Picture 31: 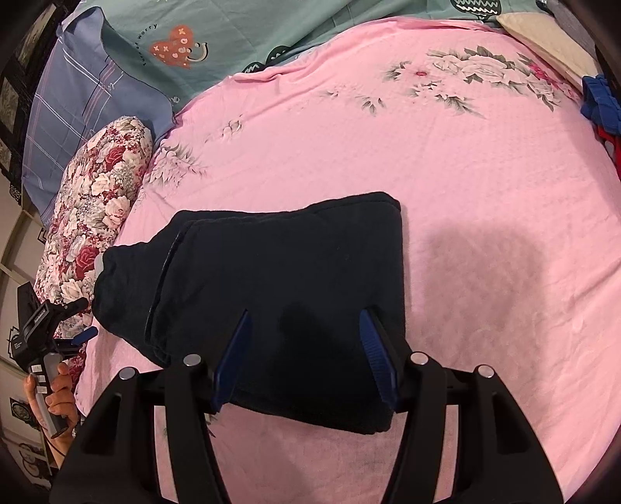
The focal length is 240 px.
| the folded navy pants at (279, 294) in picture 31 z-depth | 0.147 m. |
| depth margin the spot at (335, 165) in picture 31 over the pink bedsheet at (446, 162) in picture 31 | 0.053 m. |
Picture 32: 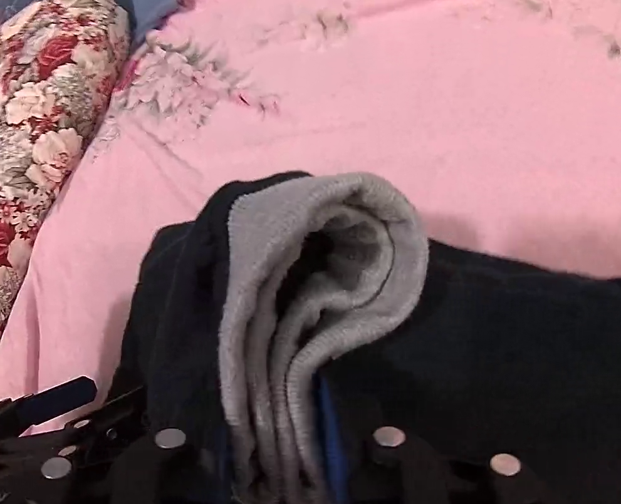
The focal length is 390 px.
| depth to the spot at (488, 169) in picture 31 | 0.150 m. |
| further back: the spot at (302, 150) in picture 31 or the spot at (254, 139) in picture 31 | The spot at (254, 139) in picture 31. |
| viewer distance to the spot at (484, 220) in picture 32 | 0.172 m. |
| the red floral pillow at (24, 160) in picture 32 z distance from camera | 0.363 m. |
